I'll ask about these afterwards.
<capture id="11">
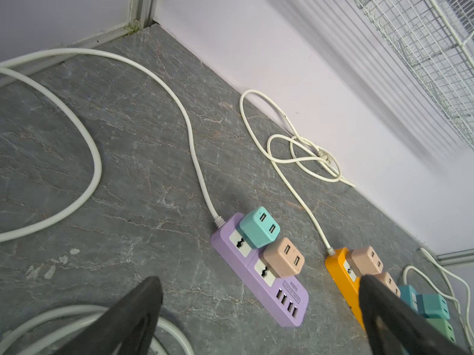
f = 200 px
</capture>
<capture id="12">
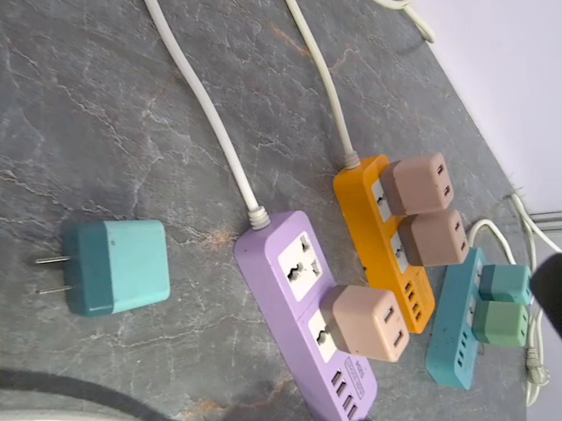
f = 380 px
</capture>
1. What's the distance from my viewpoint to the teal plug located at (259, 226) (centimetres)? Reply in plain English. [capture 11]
Looks like 25 cm.
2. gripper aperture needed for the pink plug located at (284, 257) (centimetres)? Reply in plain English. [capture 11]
It measures about 4 cm.
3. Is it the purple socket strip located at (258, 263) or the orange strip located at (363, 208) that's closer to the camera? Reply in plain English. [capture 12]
The purple socket strip is closest.
